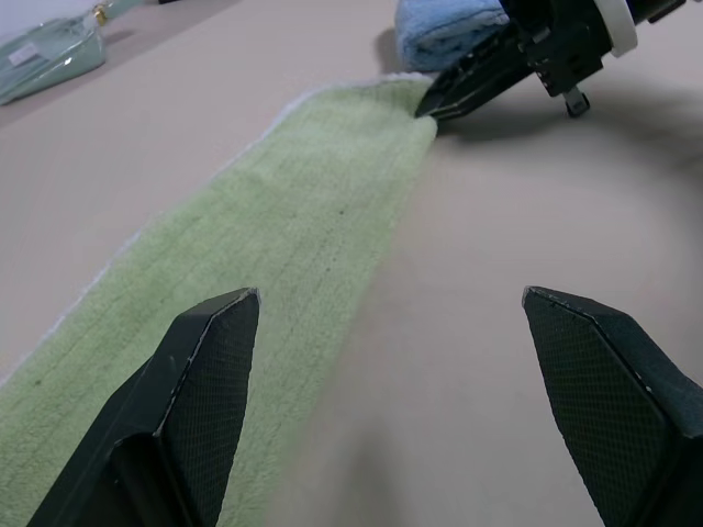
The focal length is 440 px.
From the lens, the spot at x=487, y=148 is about 24.5 cm away.
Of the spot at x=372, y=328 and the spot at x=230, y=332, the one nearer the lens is the spot at x=230, y=332.
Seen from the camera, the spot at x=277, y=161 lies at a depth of 23.7 cm.
